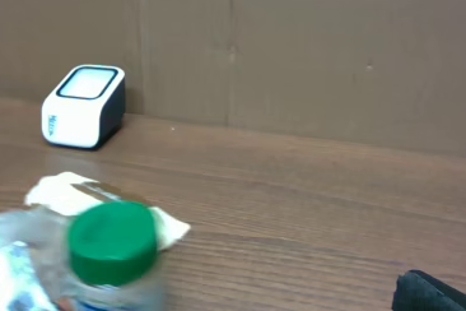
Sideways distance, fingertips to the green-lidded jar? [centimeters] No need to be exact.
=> left by 5 centimeters
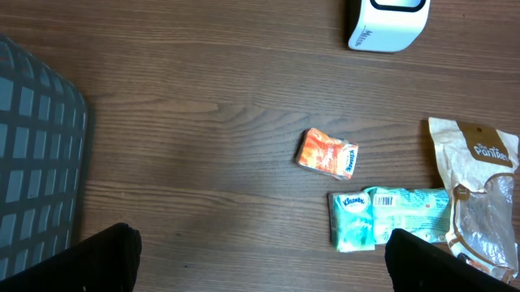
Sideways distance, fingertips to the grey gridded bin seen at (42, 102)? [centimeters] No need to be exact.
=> left by 20 centimeters
